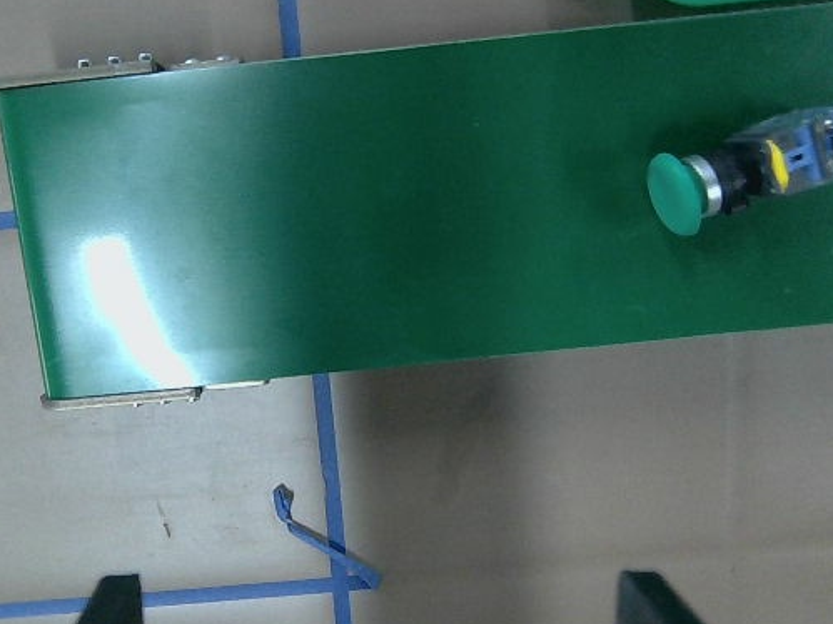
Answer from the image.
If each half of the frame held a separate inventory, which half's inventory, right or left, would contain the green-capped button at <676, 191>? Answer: Right.
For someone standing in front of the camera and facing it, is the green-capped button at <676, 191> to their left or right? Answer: Left.
